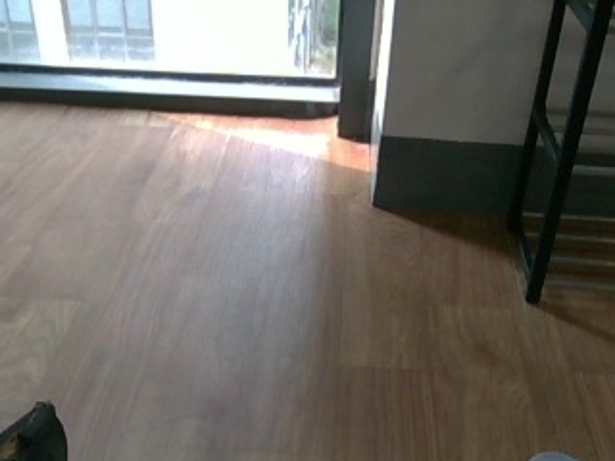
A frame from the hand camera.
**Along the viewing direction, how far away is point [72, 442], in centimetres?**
74.7 centimetres

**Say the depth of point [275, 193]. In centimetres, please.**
122.0 centimetres

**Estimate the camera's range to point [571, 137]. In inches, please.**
35.7 inches

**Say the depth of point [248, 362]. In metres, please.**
0.855 metres

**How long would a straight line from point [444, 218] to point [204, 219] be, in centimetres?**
36.1 centimetres

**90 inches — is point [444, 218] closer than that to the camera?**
Yes

